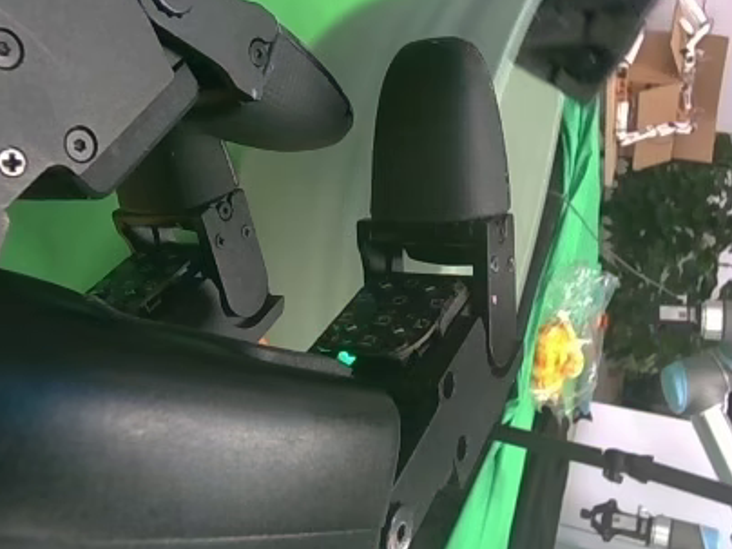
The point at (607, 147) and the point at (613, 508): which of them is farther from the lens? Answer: I think the point at (607, 147).
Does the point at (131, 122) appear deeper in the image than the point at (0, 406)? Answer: yes
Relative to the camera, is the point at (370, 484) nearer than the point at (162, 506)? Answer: no
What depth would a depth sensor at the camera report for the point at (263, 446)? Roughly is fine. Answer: 85 millimetres.
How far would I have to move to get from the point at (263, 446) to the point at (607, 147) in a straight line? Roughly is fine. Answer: Around 2390 millimetres, point to point.
